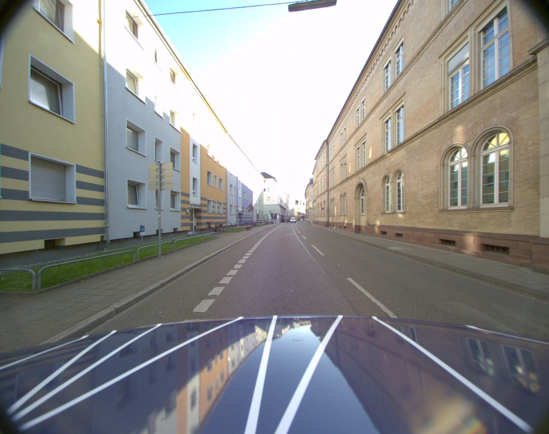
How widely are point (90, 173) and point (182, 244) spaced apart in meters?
4.69

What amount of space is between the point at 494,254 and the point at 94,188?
1471 cm

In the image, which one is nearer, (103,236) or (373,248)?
(103,236)

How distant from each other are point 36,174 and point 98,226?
2406 millimetres

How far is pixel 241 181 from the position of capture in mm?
30848

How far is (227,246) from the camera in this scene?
11.0 meters

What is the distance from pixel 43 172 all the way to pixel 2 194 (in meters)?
1.41

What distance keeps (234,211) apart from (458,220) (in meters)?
23.4

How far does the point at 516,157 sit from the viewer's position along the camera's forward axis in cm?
589

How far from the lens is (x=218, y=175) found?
69.5ft

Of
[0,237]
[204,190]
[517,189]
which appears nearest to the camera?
[0,237]

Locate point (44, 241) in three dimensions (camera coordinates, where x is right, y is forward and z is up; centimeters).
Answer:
(-695, 579, -67)

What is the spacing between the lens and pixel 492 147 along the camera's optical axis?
6793 millimetres

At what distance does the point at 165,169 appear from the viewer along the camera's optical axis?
23.0 ft

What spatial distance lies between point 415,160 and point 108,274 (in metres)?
14.0

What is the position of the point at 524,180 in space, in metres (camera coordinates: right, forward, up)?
(7.33, 5.69, 1.12)

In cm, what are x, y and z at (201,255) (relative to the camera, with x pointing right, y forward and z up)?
(-322, 836, -157)

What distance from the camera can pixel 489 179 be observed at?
712 cm

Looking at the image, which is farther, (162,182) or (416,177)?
(416,177)

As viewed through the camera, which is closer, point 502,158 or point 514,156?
point 514,156

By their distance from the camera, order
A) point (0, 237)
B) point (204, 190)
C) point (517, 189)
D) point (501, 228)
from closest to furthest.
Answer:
point (0, 237) < point (517, 189) < point (501, 228) < point (204, 190)

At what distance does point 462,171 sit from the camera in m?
7.93

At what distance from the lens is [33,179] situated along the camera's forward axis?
576 centimetres
